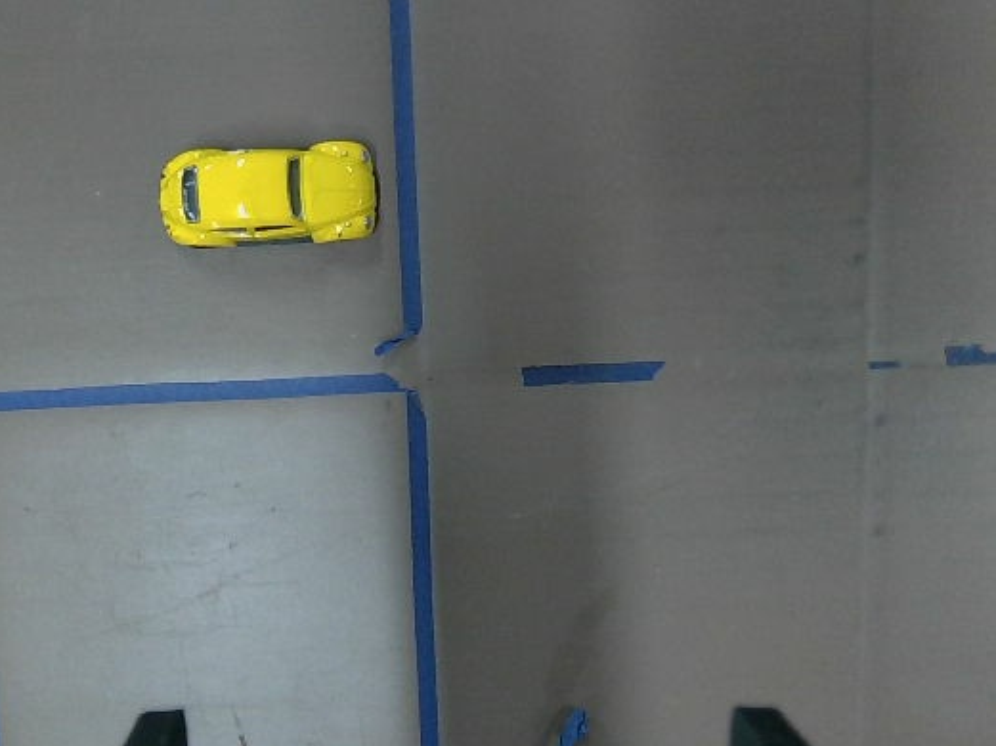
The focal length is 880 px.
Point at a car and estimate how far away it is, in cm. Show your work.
Pixel: (316, 194)
Edges: (160, 199), (374, 189)
Size in pixels = sqrt((374 - 160)**2 + (199 - 189)**2) = 214 px
Actual size ~ 10.5 cm
Depth = focal length * actual size / size in pixels = 880 * 10.5 / 214 = 43.2 cm
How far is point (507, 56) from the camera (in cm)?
45.0
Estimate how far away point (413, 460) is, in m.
0.47
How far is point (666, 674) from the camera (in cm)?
48.5
